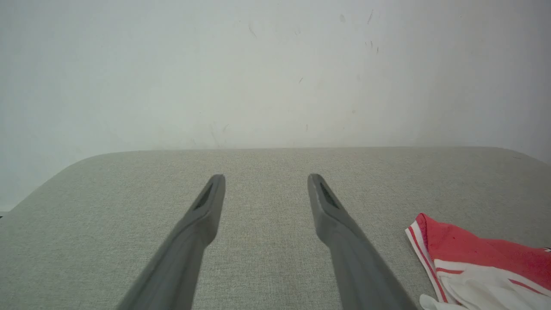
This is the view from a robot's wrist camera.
Verify: the white wall at (276, 64) has smaller depth from the camera than the garment at (465, 249). (Y/N) N
How much distance separates the camera from the surface at (403, 257) in millimetres? 218 millimeters
Which is farther from the spot the photo was taken from, the surface at (431, 84) or the surface at (230, 274)? The surface at (431, 84)
In terms of depth, which comes first from the camera: the surface at (423, 290) or the surface at (241, 42)? The surface at (423, 290)
How far off is the surface at (122, 85) from whoever took this picture in millimetres? 525 millimeters
please estimate depth for the surface at (388, 162)
I need it in millimetres. 376 millimeters
Measure the surface at (423, 290) to the surface at (403, 257), straight line. I need it in millimetres. 33 millimeters
